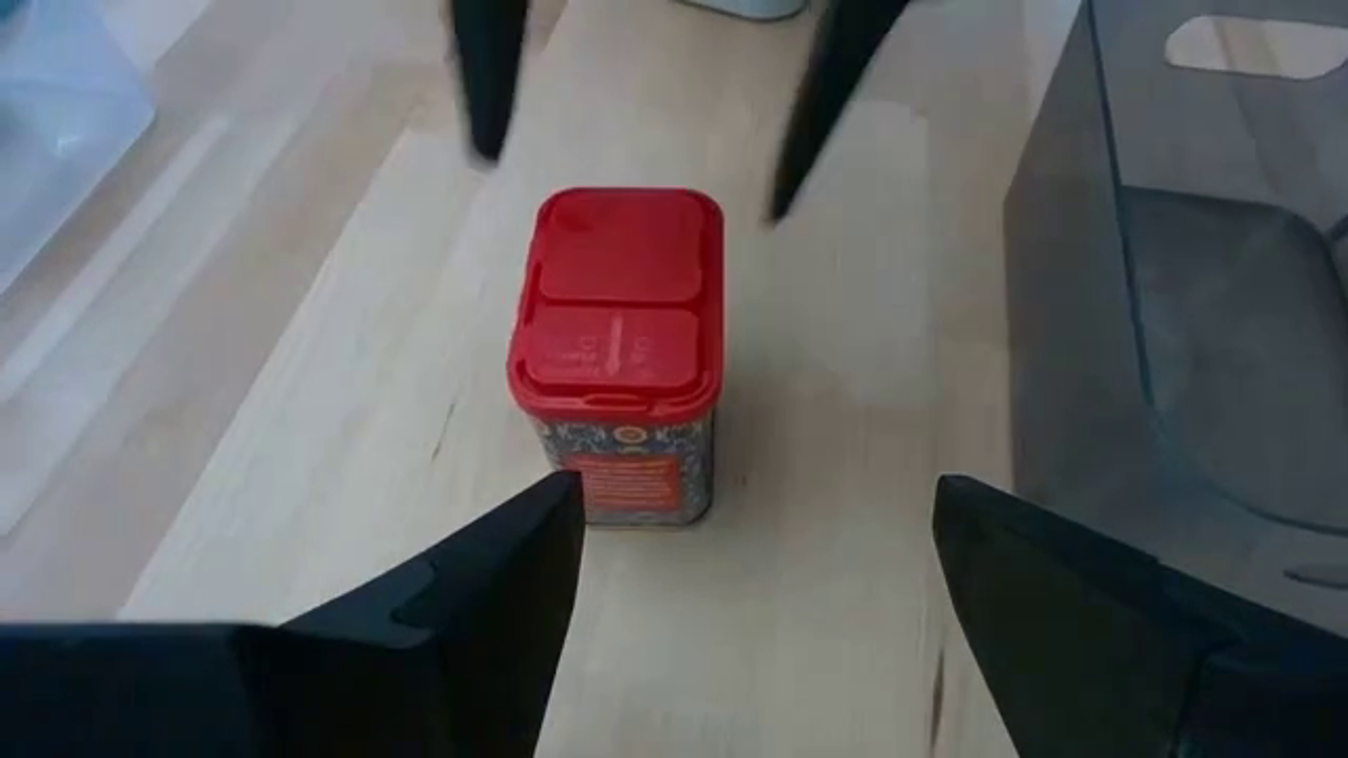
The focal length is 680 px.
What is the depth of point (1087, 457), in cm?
17.2
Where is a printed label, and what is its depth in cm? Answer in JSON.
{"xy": [628, 481], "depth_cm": 17.6}
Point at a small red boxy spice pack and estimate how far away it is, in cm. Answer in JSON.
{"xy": [620, 340], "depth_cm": 15.0}
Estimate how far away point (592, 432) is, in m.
0.15
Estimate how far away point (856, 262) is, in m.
0.27
